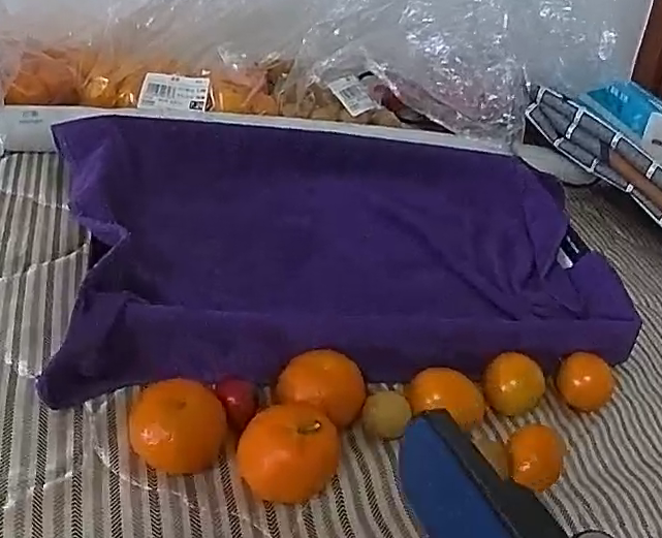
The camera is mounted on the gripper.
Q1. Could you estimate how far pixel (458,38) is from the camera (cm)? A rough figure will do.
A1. 55

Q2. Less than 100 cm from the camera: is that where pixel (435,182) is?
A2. Yes.

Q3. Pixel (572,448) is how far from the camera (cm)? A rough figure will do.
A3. 32

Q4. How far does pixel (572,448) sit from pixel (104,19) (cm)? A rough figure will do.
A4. 50

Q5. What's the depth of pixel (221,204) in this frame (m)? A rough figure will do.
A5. 0.42

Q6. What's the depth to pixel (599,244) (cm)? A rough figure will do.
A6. 52

